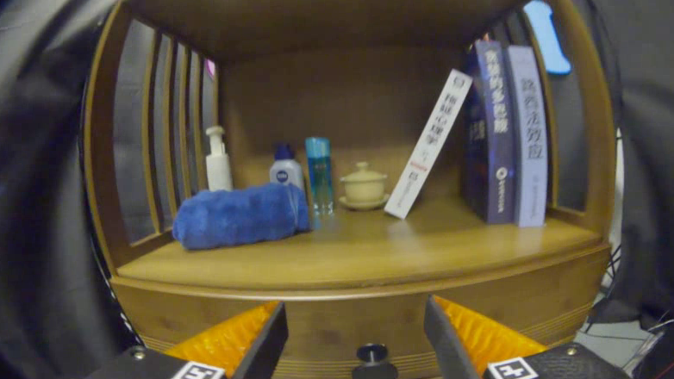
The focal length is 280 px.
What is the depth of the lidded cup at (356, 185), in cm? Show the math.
Actual size: about 7.3 cm
Edges: (341, 185), (385, 187)
Size in pixels = sqrt((385 - 341)^2 + (187 - 185)^2) = 44 px
Distance = focal length * actual size / size in pixels = 280 * 7.3 / 44 = 46.5 cm
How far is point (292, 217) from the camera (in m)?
0.341
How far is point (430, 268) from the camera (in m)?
0.226
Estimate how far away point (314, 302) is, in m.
0.201
